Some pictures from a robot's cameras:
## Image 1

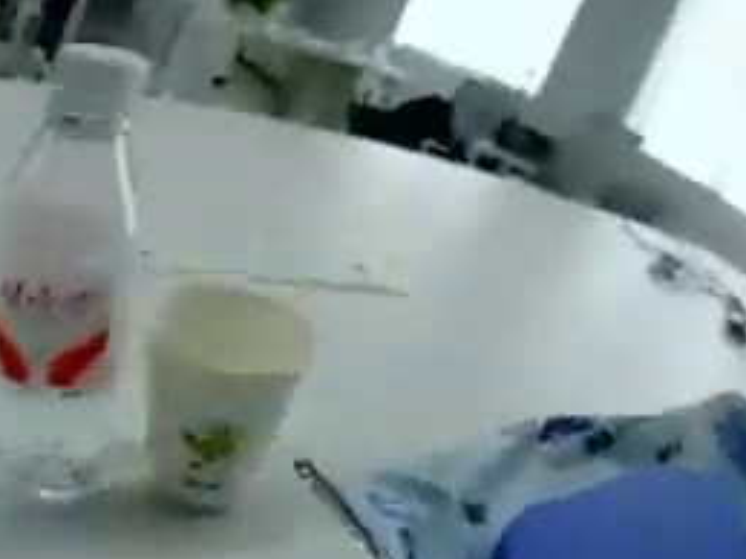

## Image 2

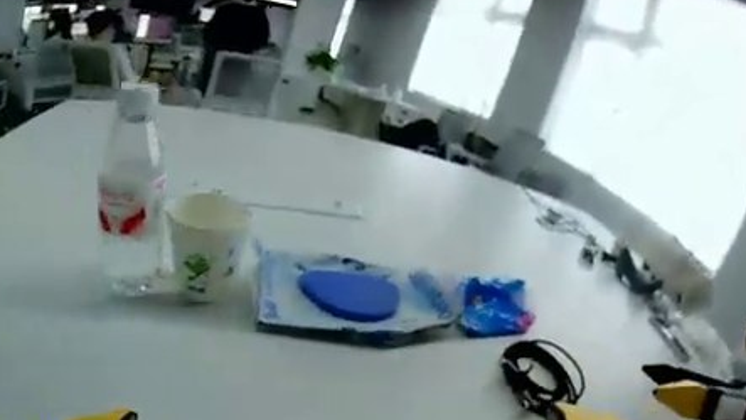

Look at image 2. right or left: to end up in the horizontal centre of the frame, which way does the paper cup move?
right
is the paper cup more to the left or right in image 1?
left
